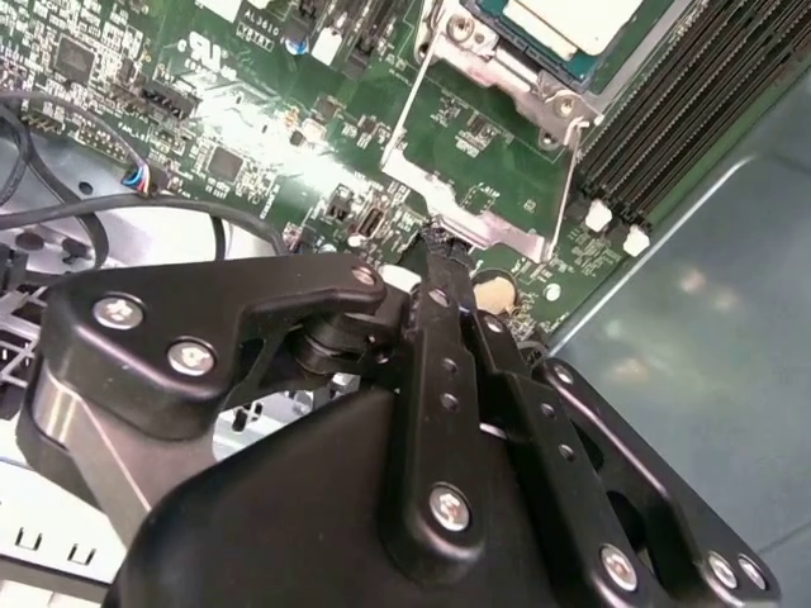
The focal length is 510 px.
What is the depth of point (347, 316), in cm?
11.0
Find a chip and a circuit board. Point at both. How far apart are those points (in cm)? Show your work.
Chip: pixel (74, 60), depth ~ 17.2 cm
Circuit board: pixel (285, 136), depth ~ 18.8 cm
Gap across the image ~ 7.3 cm
Depth gap = 18.8 - 17.2 = 1.6 cm
Distance = sqrt(gap across the image**2 + depth gap**2) = sqrt(7.3**2 + 1.6**2) = 7.5 cm
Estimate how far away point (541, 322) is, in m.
0.235
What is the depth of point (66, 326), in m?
0.064
